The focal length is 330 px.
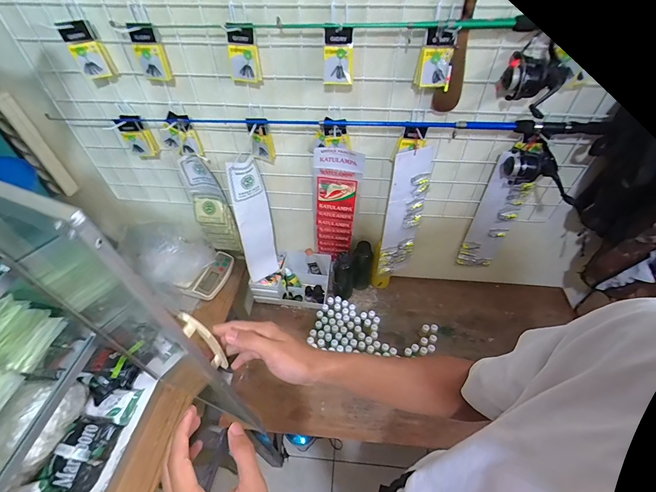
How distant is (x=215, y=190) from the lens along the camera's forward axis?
85.2 cm

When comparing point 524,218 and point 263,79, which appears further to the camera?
point 524,218

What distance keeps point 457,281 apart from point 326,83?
73.3 cm

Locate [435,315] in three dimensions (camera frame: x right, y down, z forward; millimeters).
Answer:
(324, 210, 994)

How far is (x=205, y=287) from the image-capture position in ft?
3.079

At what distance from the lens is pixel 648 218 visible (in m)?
0.679

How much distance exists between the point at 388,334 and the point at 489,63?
27.03 inches

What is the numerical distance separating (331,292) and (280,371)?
0.641 m

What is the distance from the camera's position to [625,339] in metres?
0.258

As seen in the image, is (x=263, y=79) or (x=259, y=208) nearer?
(x=263, y=79)

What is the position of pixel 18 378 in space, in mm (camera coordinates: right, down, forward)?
(-517, 221, 548)

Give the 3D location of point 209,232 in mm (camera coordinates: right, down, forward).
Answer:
(-340, -39, 940)

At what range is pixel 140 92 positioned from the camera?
0.691m

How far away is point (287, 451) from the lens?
1.372 metres

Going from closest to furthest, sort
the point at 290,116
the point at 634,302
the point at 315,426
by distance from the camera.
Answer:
the point at 634,302 < the point at 290,116 < the point at 315,426

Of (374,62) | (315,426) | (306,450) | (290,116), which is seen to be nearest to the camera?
(374,62)

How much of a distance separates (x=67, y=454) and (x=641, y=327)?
86.8 cm

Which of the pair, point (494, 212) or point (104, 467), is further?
point (494, 212)

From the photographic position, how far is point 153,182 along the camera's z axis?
2.879 feet

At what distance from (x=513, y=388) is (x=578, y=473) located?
0.372 feet

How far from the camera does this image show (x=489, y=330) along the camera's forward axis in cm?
93.8

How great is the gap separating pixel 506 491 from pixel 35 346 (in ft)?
2.448

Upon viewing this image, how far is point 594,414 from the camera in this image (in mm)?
255
